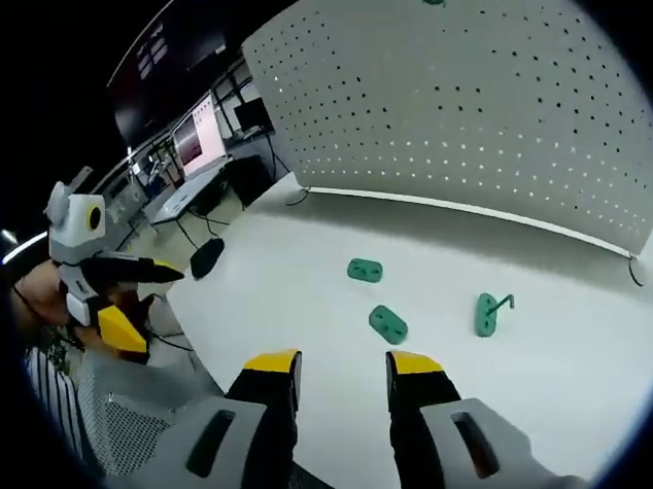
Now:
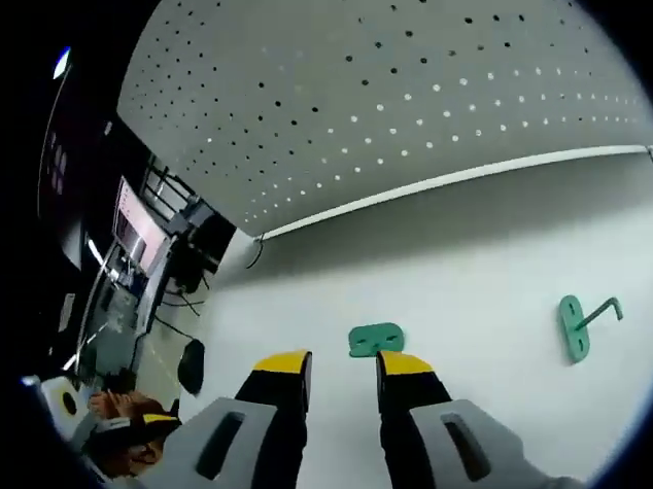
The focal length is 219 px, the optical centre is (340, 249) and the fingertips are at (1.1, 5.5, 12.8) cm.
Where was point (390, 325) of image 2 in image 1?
[377, 263]
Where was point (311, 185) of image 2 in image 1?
[363, 170]
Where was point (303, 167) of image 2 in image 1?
[364, 156]
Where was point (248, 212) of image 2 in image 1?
[309, 166]
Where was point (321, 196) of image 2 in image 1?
[367, 180]
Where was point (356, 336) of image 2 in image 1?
[354, 264]
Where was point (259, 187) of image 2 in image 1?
[327, 154]
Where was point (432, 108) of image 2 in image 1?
[471, 159]
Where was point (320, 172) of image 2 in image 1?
[374, 164]
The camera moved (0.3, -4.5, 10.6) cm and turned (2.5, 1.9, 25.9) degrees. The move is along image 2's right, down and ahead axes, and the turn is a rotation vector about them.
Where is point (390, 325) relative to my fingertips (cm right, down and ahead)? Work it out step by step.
In image 1: (377, 263)
Lens distortion: too large to triangulate
Depth ≈ 14.8 cm
Right of the camera ≈ 3.6 cm
Down from the camera ≈ 5.4 cm
From the fingertips = (right, down, depth) - fingertips = (3.6, 5.4, 14.8) - (1.1, 5.5, 12.8) = (2.5, -0.1, 2.0) cm
Is that point where the fingertips would close? no
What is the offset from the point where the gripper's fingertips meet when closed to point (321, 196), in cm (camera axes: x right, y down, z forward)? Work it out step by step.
In image 1: (367, 180)
Lens distortion: too large to triangulate
Depth ≈ 25.6 cm
Right of the camera ≈ -2.3 cm
Down from the camera ≈ -6.5 cm
From the fingertips = (right, down, depth) - fingertips = (-2.3, -6.5, 25.6) - (1.1, 5.5, 12.8) = (-3.4, -12.0, 12.8) cm
Is that point where the fingertips would close? no
